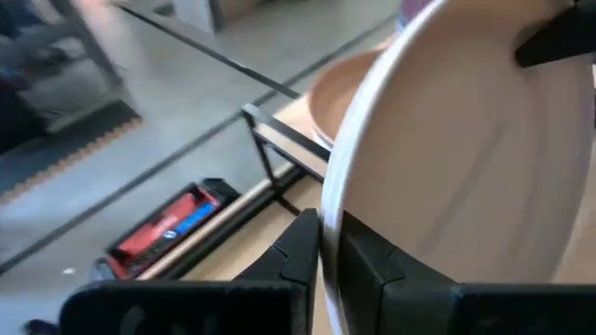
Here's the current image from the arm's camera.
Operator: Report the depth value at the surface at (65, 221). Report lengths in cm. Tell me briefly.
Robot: Estimated at 166.3 centimeters.
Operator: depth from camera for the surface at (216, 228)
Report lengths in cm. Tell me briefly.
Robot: Approximately 41.7 centimeters.
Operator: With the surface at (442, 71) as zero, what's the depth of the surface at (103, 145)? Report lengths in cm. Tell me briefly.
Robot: Around 196.2 centimeters, I think.
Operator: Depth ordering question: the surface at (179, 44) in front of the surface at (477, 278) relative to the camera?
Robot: No.
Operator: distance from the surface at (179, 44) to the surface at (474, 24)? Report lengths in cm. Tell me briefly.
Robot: About 345.3 centimeters, straight-line.
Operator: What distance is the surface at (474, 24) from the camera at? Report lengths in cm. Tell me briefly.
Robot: 12.1 centimeters, roughly.
